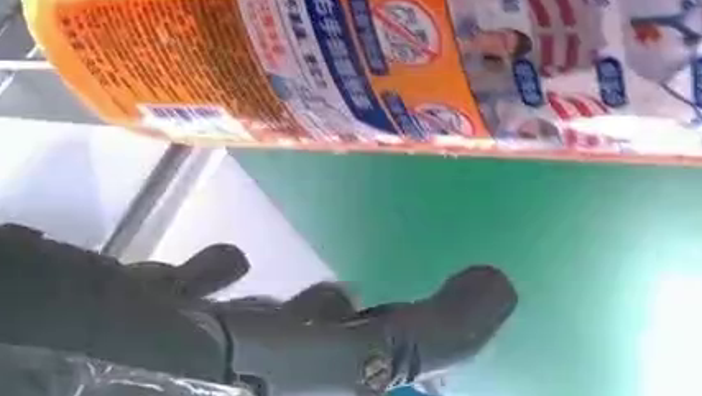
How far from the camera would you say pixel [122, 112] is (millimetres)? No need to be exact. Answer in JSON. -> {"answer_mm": 191}
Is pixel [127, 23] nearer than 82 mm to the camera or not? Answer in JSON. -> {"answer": false}
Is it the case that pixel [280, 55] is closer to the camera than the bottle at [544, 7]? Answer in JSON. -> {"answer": false}
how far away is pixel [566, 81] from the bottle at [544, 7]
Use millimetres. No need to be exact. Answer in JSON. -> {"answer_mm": 15}
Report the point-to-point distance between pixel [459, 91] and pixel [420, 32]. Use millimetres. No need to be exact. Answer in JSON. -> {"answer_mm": 15}
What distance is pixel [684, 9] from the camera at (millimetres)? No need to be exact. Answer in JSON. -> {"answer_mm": 107}
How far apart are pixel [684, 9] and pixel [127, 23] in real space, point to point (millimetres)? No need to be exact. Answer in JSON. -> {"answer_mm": 119}
